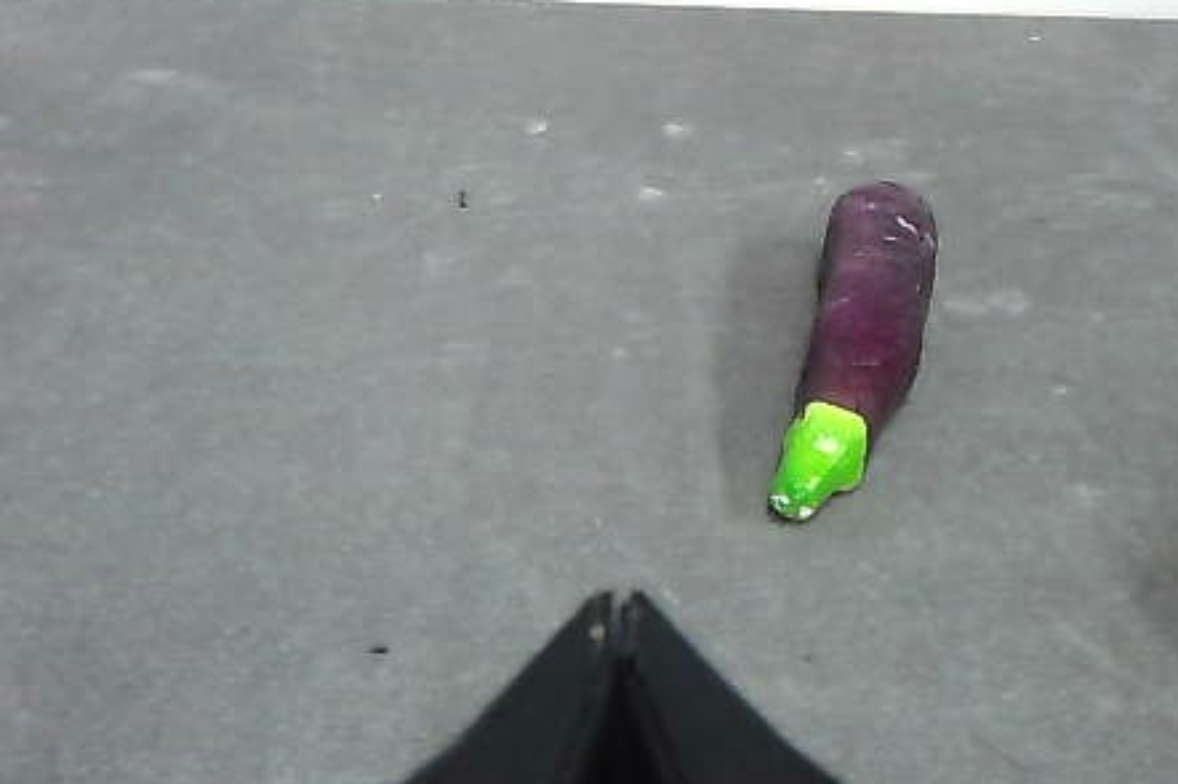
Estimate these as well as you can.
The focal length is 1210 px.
The z-distance from the camera to the eggplant @ 864,342 is 14 in.
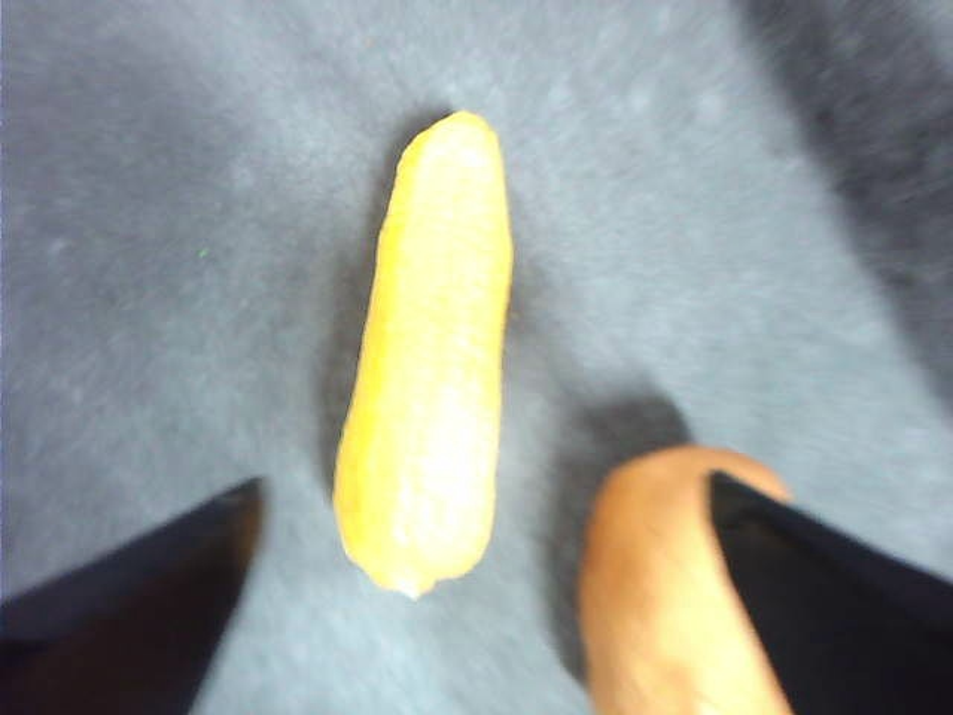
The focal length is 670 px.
The z-distance from the camera to the yellow-orange vegetable @ 428,359 is 7 in.
